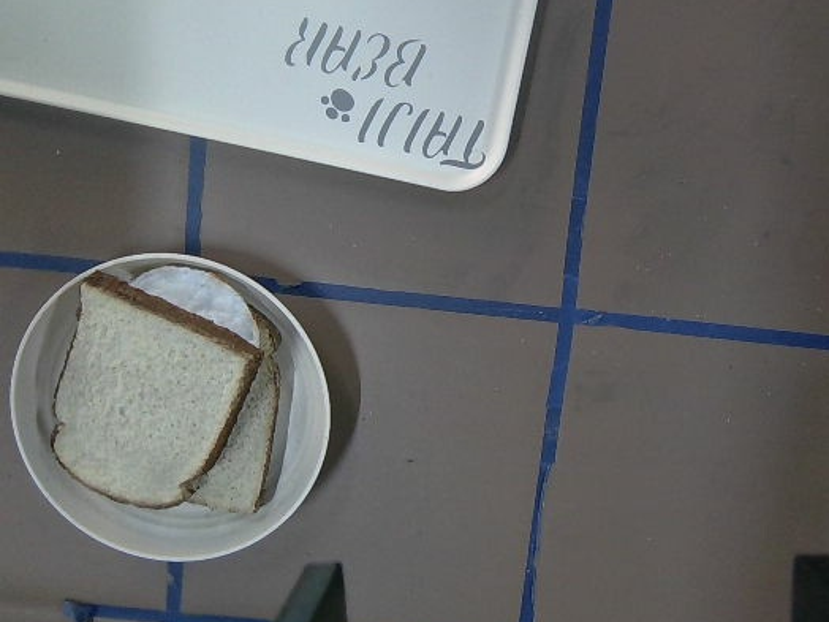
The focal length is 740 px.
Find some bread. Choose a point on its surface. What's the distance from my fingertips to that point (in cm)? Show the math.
Where the fingertips would meet: pixel (563, 575), depth ≈ 16.0 cm
Bread: pixel (155, 380), depth ≈ 44.1 cm
Ahead = object depth − fingertip depth = 44.1 − 16.0 = 28.1 cm
Right of the fingertips ≈ -22.4 cm
Down from the fingertips ≈ -1.5 cm
Straight-line distance = √(ahead² + right² + down²) = √(28.1² + (-22.4)² + (-1.5)²) = 36.0 cm
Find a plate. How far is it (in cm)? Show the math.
Pixel: (184, 532)
Edges: (11, 406), (329, 406)
Apparent size = 329 − 11 = 318 px
Physical size ≈ 20.0 cm
Distance = focal length × physical size / apparent size = 740 × 20.0 / 318 = 46.5 cm
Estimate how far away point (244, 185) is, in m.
0.468
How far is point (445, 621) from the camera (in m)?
0.514
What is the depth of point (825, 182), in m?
0.475
